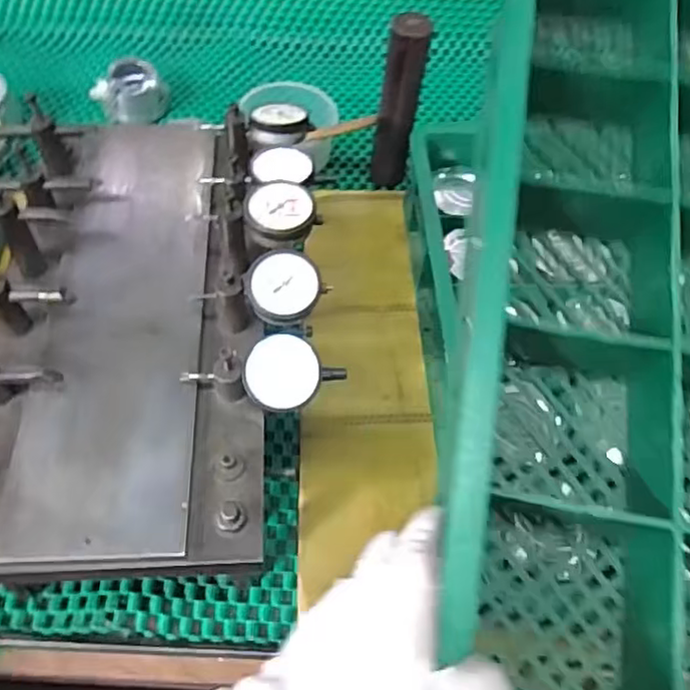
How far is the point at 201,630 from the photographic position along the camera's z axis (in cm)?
52.1

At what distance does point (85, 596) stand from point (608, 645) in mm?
394

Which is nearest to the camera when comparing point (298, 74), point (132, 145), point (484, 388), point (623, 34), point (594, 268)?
point (484, 388)

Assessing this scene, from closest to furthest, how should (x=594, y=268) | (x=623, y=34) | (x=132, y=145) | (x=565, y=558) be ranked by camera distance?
(x=565, y=558)
(x=594, y=268)
(x=623, y=34)
(x=132, y=145)

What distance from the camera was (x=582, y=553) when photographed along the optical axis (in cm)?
38.1

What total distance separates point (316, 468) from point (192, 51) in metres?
0.730

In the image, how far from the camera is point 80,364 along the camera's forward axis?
0.464 metres

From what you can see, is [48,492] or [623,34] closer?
[48,492]

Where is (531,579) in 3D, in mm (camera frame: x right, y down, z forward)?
(106, 133, 375)

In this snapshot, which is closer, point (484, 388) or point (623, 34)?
point (484, 388)

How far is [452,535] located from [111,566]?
22.9 cm

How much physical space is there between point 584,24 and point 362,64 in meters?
0.563

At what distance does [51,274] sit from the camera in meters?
0.515

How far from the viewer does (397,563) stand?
292mm

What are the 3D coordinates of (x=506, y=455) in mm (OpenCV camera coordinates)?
(98, 67, 398)

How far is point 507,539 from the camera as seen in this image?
38.0cm

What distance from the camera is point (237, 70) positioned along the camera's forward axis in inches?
38.06

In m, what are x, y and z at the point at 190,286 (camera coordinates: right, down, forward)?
(-0.129, -0.049, 0.514)

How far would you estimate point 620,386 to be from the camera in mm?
415

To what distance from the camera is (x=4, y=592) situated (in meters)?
0.522

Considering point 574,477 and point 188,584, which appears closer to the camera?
point 574,477

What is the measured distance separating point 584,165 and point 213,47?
0.726 meters

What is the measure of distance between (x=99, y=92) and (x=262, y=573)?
0.692 meters
